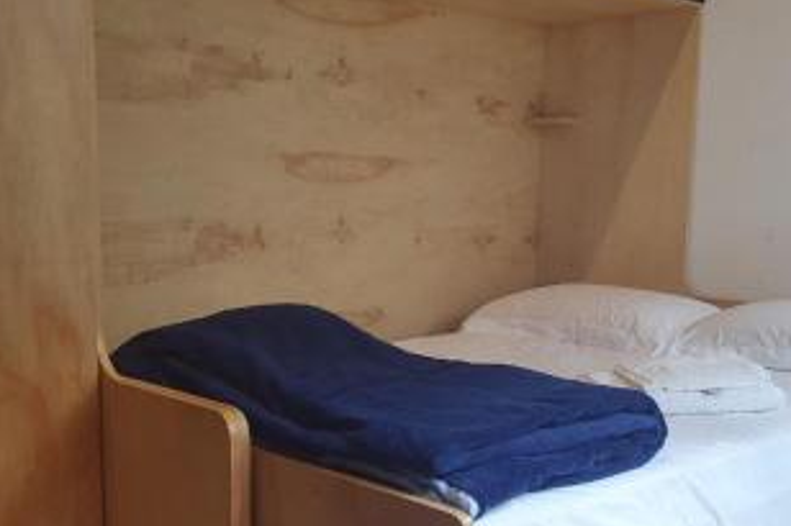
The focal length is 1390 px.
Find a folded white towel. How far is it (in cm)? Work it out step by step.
Location: (692, 373)
Edges: (615, 373), (769, 373)
Span in pixels = 769 - 615 = 154 px
True span: about 31.9 cm
Depth = focal length * true span / span in pixels = 1390 * 31.9 / 154 = 287.9 cm
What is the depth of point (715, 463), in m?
2.481
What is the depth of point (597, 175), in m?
3.977
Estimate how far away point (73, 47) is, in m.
2.304
